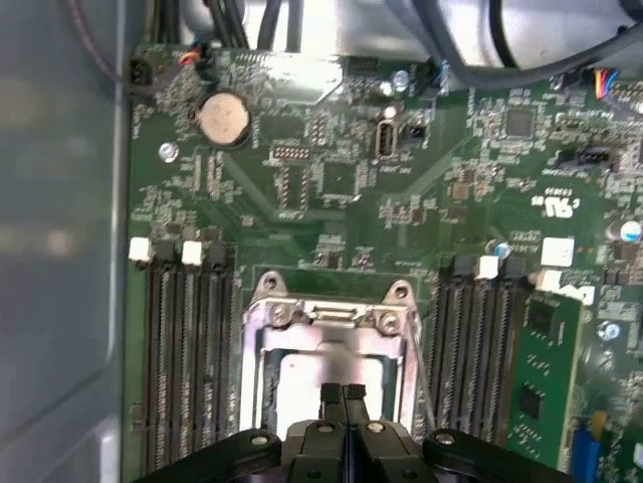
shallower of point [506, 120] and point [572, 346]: point [572, 346]
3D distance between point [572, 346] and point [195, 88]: 0.175 metres
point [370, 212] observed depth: 0.169 metres
